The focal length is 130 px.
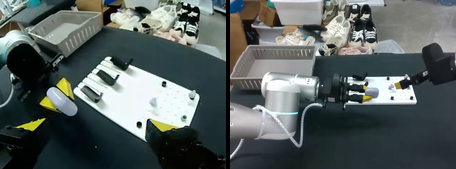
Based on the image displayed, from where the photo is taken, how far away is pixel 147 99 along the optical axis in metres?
0.304

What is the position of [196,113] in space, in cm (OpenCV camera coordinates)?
(19.7, 7.1, 26.3)

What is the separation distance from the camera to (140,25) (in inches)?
30.90

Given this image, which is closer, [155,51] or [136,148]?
[136,148]

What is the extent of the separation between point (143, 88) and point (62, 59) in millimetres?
318

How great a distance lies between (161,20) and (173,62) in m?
0.625

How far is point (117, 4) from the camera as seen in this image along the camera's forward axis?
1815 mm

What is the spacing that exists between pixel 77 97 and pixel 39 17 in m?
1.155

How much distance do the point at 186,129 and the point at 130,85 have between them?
26.4 cm

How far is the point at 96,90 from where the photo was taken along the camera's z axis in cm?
34.7

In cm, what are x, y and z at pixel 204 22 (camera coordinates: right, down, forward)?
(170.4, -105.0, 178.1)

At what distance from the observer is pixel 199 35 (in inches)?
62.62

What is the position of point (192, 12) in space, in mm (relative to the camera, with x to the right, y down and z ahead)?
(707, -582, 863)

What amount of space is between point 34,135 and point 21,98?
212mm

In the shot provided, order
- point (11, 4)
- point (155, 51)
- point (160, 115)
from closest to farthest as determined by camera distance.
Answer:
point (160, 115)
point (155, 51)
point (11, 4)

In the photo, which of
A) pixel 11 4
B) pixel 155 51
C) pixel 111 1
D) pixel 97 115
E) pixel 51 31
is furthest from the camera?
pixel 11 4

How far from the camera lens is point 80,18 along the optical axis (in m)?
0.592

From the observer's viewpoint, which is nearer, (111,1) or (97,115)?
(97,115)

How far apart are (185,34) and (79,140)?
85.2 centimetres

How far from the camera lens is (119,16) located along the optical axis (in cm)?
100.2

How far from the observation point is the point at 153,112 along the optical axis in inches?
11.14

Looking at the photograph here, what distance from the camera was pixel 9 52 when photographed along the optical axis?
18.5cm

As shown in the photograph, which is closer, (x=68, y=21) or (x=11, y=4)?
(x=68, y=21)
